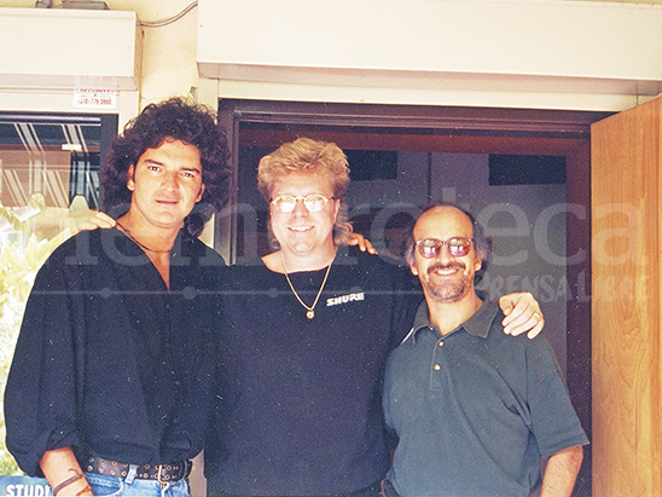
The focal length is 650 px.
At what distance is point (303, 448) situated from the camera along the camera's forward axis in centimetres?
214

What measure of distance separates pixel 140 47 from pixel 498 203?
1424mm

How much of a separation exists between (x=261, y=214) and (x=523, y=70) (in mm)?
1054

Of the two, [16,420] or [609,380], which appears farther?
[609,380]

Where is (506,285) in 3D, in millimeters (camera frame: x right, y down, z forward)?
(626, 133, 2336)

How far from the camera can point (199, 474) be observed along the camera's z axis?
7.59 ft

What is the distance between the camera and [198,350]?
2.19m

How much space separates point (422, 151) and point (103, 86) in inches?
46.7

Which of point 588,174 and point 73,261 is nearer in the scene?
point 73,261

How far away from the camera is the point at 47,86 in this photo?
7.59 ft

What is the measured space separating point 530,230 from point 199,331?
4.16 ft

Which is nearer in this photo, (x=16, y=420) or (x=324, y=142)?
(x=16, y=420)

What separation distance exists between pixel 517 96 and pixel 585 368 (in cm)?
106

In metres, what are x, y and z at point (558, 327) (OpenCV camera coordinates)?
(0.85, 0.29, 2.44)

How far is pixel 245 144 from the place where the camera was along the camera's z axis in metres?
2.40

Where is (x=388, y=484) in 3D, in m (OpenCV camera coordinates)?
(0.19, 0.78, 2.17)

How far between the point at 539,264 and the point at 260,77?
4.03ft

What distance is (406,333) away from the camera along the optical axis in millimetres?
2229

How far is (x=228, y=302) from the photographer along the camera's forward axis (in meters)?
2.22

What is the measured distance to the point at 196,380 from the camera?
2.18 meters

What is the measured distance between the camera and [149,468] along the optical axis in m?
2.03
